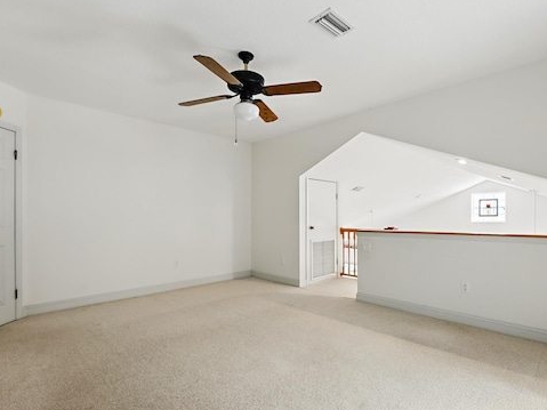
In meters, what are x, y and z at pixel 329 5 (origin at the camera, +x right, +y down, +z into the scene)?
(0.38, -1.33, 2.12)

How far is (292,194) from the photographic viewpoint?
5.37m

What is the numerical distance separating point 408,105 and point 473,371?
2842mm

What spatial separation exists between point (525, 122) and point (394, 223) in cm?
602

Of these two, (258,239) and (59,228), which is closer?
(59,228)

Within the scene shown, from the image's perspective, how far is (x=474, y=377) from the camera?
84.8 inches

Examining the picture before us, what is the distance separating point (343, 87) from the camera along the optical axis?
3.44 m

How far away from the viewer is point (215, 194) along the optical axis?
5.67 metres

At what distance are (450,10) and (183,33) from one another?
6.37 ft

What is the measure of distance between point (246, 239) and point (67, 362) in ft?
11.9

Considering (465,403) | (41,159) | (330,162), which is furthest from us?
(330,162)

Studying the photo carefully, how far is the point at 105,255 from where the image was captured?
180 inches

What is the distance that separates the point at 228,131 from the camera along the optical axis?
213 inches

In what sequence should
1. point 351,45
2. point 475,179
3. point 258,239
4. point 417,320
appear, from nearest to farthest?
point 351,45 < point 417,320 < point 258,239 < point 475,179

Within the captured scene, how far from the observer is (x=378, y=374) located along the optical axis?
227 centimetres

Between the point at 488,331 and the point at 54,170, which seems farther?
the point at 54,170

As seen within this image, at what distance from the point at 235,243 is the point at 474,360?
4.23 meters

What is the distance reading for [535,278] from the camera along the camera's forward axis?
9.07 feet

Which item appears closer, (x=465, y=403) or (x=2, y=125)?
(x=465, y=403)

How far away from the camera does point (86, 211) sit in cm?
443

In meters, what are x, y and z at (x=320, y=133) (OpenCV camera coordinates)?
(0.74, -1.10, 4.86)

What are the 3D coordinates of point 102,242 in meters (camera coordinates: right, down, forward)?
(-2.29, 0.52, 4.54)

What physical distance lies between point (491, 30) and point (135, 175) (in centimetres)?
453
